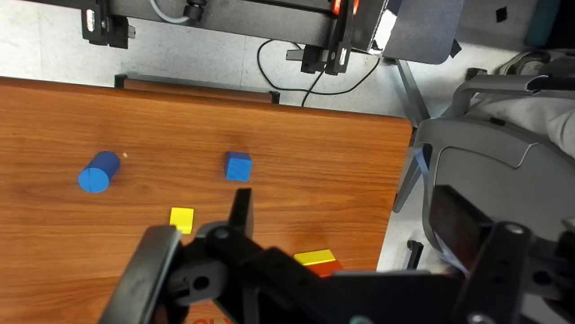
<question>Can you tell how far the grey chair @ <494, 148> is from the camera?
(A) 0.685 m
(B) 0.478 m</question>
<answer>A</answer>
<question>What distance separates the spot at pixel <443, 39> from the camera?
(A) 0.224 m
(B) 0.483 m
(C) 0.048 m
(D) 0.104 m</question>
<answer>B</answer>
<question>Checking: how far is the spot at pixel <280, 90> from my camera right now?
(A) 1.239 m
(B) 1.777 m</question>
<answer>A</answer>
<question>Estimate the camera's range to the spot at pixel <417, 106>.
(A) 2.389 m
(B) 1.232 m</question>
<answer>B</answer>
